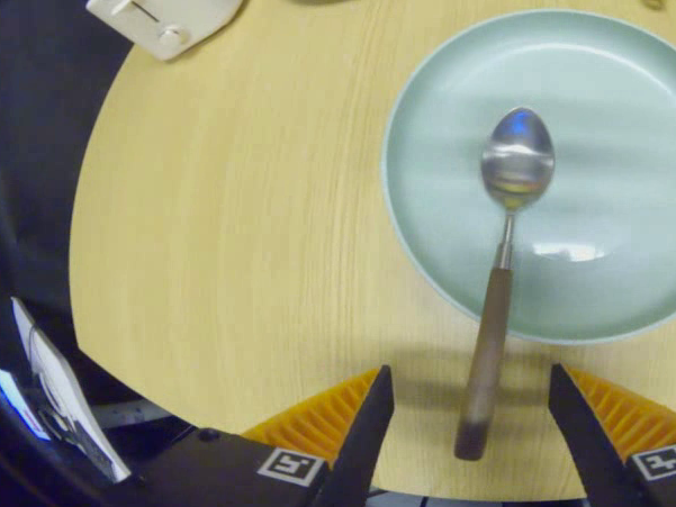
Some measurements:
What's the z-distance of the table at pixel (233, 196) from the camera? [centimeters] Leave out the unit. 25.8
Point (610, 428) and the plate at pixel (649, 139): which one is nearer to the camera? point (610, 428)
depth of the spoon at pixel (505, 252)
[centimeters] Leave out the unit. 15.7
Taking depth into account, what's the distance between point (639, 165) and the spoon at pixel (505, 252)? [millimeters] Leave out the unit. 98
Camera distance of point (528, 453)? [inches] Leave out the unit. 6.3
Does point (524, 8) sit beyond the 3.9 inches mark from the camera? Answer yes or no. yes
